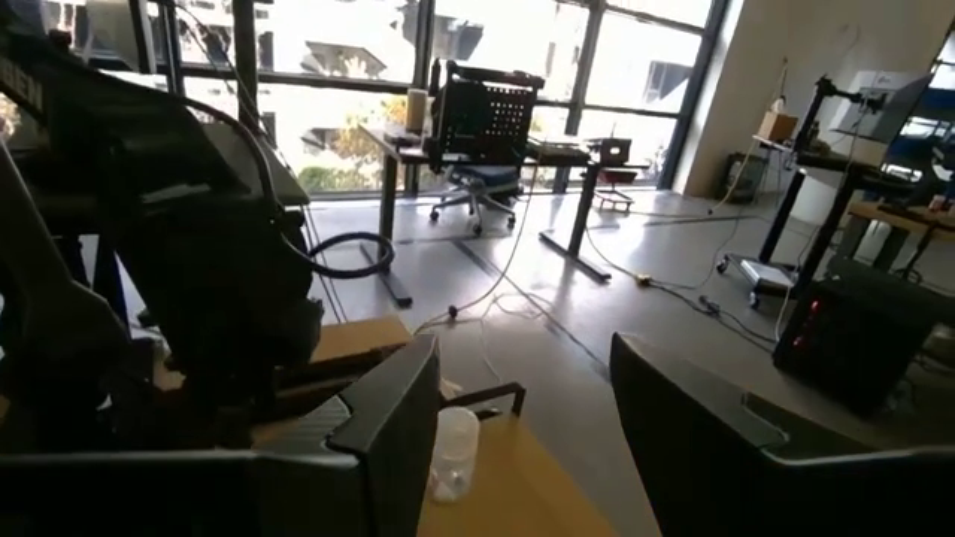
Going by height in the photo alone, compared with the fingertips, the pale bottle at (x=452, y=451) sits lower.
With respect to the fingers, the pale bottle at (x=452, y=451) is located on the left.
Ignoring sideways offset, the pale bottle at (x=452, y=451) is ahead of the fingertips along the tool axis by 17 centimeters.
